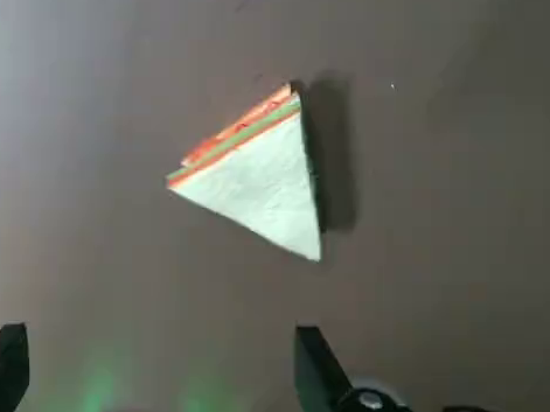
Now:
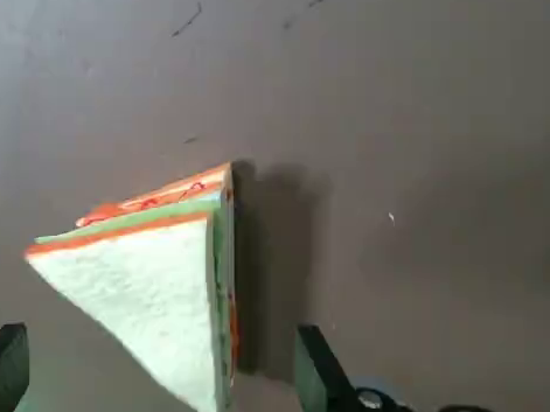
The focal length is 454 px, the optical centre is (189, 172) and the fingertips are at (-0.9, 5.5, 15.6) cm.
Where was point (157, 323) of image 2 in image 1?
[272, 199]
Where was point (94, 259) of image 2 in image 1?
[223, 169]
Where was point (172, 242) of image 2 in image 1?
[279, 135]
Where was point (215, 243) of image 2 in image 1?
[304, 129]
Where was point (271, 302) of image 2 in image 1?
[329, 171]
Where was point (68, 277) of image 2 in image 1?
[205, 190]
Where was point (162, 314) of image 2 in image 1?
[275, 191]
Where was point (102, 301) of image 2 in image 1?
[232, 198]
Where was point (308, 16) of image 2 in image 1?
out of view
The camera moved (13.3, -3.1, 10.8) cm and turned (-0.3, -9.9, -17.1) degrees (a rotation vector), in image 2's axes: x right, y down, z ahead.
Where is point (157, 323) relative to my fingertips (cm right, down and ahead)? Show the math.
In image 1: (272, 199)
Lens distortion: small
With the camera's turn undone = (272, 199) rotated by (0.3, 9.9, 17.1) degrees = (343, 234)
Parallax in x = 343 - 157 = 186 px
Pixels from centre = 343 - 189 = 154 px
Depth = (focal length * move right - pixels from centre * move ahead) / parallax = (454 * 13.3 - 154 * 10.8) / 186 = (6038.2 - 1663.2) / 186 = 4375 / 186 = 23.5 cm
Right of the camera = (x - centre x) * depth / focal length = (157 - 189) * 23.5 / 454 = -1.7 cm
Down from the camera = (y - centre y) * depth / focal length = (323 - 172) * 23.5 / 454 = 7.8 cm
From the fingertips = (right, down, depth) - fingertips = (-1.7, 7.8, 23.5) - (-0.9, 5.5, 15.6) = (-0.8, 2.3, 7.9) cm
If I closed now, would that point be between the fingertips? no
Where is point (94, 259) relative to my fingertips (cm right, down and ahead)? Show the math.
In image 1: (223, 169)
Lens distortion: small
With the camera's turn undone = (223, 169) rotated by (0.3, 9.9, 17.1) degrees = (302, 189)
Parallax in x = 302 - 94 = 208 px
Pixels from centre = 302 - 189 = 113 px
Depth = (focal length * move right - pixels from centre * move ahead) / parallax = (454 * 13.3 - 113 * 10.8) / 208 = (6038.2 - 1220.4) / 208 = 4817.8 / 208 = 23.2 cm
Right of the camera = (x - centre x) * depth / focal length = (94 - 189) * 23.2 / 454 = -4.9 cm
Down from the camera = (y - centre y) * depth / focal length = (259 - 172) * 23.2 / 454 = 4.4 cm
From the fingertips = (right, down, depth) - fingertips = (-4.9, 4.4, 23.2) - (-0.9, 5.5, 15.6) = (-4.0, -1.1, 7.6) cm
If I closed now, would that point be between the fingertips? no
